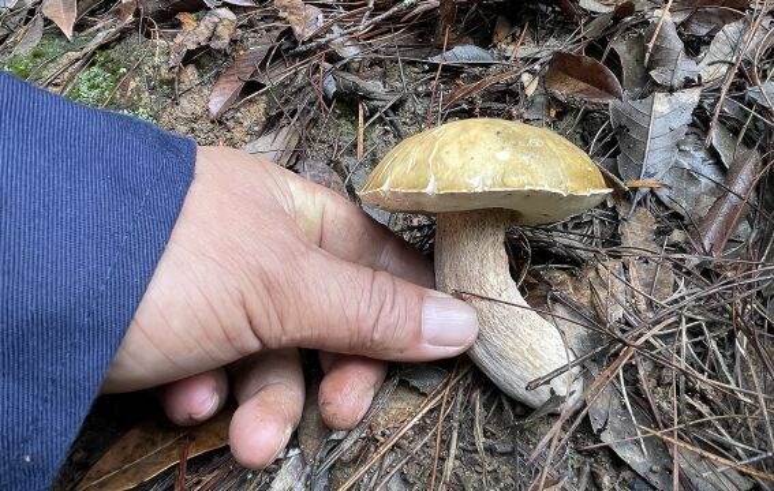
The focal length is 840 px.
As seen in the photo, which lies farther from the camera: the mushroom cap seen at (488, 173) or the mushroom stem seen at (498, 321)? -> The mushroom stem
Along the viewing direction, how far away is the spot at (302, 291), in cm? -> 26.3 centimeters
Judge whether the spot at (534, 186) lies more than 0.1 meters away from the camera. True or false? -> True
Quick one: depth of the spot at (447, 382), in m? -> 0.297 meters
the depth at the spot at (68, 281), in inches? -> 9.1 inches
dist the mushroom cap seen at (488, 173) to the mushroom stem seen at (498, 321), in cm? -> 6.3 centimeters
